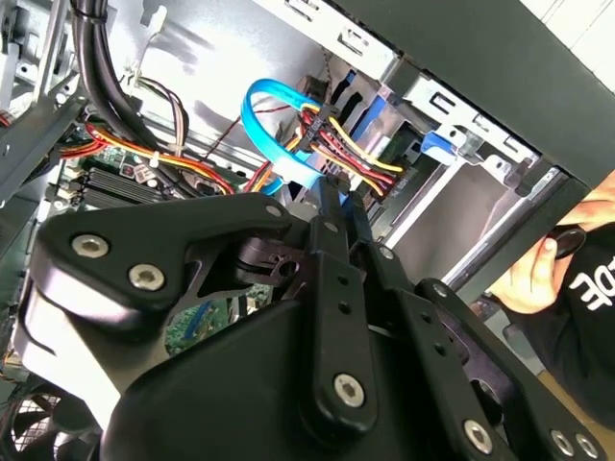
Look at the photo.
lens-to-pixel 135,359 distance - 6.8 cm
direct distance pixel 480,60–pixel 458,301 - 9.3 cm
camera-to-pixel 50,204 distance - 31.9 cm
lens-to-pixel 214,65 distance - 28.9 cm
